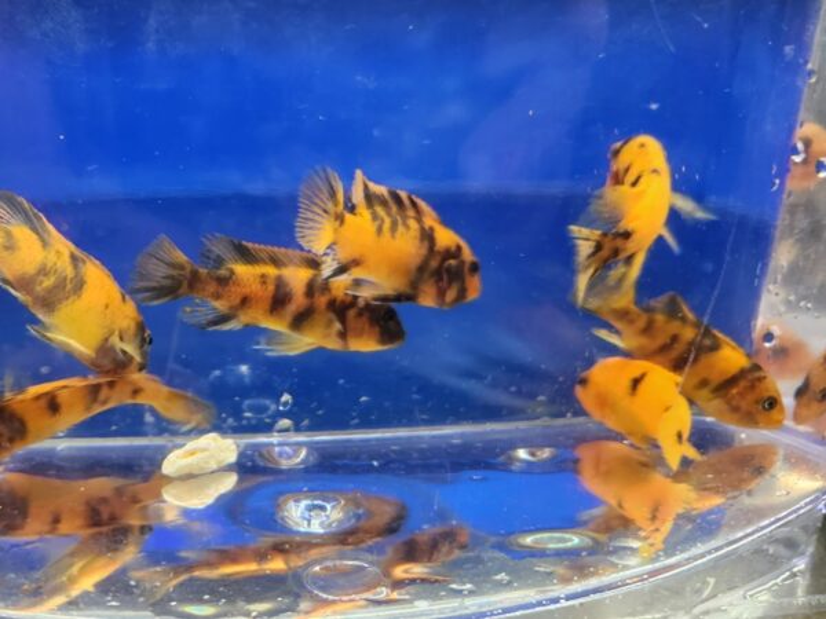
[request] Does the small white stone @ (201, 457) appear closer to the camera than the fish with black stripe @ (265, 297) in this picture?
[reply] no
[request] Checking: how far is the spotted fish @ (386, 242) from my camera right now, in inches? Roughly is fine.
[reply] 15 inches, roughly.
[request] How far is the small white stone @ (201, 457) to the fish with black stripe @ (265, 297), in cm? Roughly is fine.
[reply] 8 centimetres
